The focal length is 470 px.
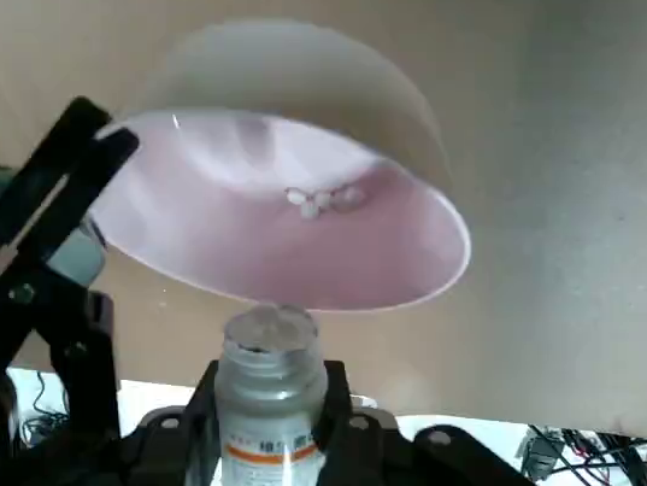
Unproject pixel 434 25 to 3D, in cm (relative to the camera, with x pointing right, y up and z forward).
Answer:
(6.6, 13.0, 27.8)

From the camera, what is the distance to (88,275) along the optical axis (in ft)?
0.376

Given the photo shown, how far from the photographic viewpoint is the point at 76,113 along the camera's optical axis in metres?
0.102

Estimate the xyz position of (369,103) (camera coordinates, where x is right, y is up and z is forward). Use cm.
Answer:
(1.0, 3.1, 10.3)

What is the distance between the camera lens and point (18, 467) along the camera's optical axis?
3.58 inches

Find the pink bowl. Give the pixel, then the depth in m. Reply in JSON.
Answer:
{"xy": [278, 220], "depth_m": 0.200}

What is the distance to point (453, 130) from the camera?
12.65 inches

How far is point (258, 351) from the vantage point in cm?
12.0

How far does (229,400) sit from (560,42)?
27.1 centimetres

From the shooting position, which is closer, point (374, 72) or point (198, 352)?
point (374, 72)

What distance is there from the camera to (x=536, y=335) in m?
0.442

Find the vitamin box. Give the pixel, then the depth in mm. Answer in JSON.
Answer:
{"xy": [271, 399], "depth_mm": 119}

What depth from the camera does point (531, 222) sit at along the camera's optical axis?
360 mm

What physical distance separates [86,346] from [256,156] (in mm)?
98

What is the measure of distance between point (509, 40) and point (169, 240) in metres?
0.229

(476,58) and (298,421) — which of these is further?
(476,58)

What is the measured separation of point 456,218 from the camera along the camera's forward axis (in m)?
0.113

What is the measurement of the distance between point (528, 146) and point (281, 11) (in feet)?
0.609

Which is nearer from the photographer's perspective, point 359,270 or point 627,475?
point 359,270
